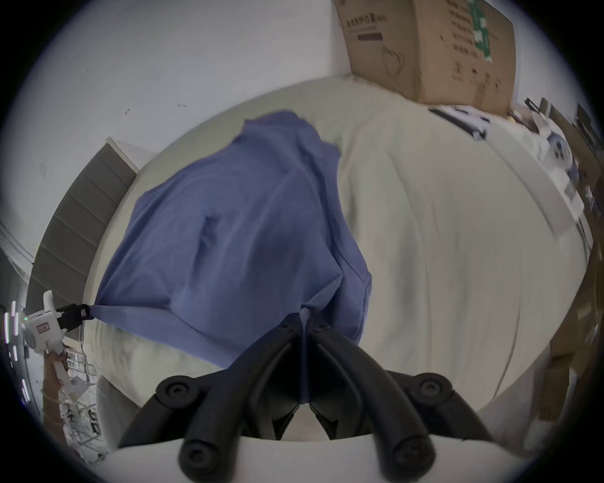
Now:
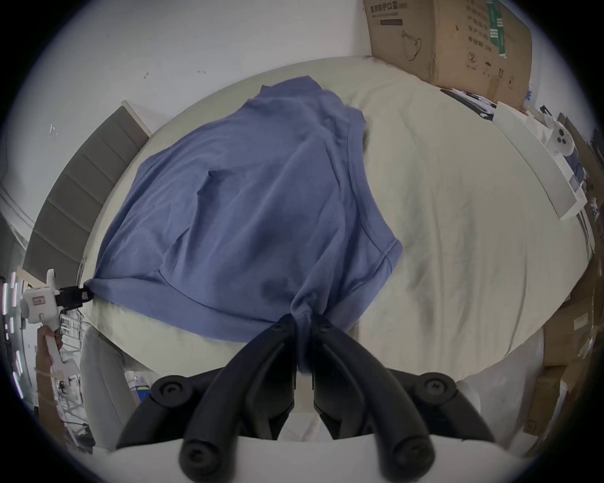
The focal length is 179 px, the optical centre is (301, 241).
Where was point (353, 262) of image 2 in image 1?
hidden
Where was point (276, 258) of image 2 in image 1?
hidden
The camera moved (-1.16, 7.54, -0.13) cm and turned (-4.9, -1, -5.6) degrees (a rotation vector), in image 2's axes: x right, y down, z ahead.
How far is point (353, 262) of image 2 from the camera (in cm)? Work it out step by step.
Match in image 1: hidden, so can't triangulate
Estimated depth ≈ 14.4 cm
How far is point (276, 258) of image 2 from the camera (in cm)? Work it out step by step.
Match in image 1: hidden, so can't triangulate
Estimated depth ≈ 16.6 cm
